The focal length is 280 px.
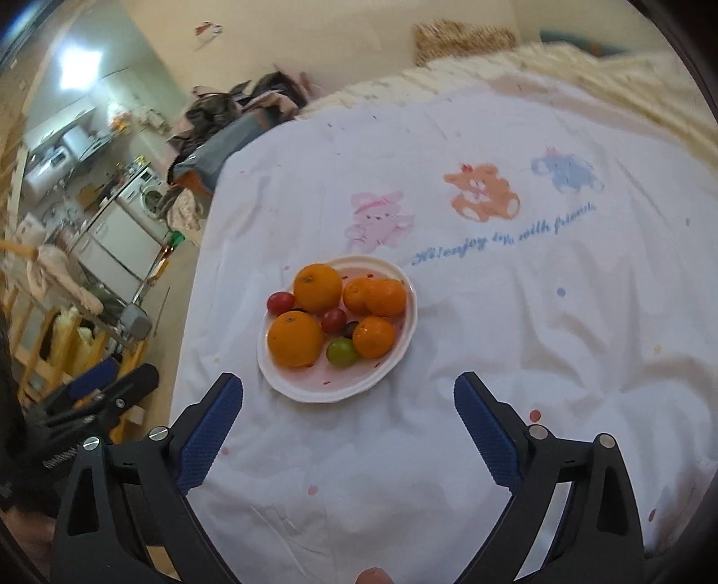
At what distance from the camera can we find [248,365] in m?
0.326

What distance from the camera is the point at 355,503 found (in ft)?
0.613

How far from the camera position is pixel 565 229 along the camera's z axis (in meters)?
0.254

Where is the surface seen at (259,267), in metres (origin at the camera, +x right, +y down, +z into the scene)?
(-0.149, -0.053, 0.446)

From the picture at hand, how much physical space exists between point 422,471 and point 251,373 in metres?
0.228

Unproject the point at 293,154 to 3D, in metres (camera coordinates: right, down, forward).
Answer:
(-0.144, -0.380, 0.649)

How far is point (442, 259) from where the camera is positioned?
0.317 meters

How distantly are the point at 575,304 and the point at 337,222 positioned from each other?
0.363 m

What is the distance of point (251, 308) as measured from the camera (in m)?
0.389

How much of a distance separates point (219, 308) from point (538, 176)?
0.532 m

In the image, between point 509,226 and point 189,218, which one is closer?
point 509,226

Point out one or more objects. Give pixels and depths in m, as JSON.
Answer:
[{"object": "plate", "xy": [404, 341], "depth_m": 0.261}]

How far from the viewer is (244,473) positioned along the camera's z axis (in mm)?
240

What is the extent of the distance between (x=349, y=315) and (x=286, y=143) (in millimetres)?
591

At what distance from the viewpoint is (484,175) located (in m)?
0.367

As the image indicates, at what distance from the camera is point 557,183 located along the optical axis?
292mm

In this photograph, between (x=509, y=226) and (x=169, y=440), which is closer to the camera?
(x=169, y=440)

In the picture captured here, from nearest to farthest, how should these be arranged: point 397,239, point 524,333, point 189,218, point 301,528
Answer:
point 301,528, point 524,333, point 397,239, point 189,218
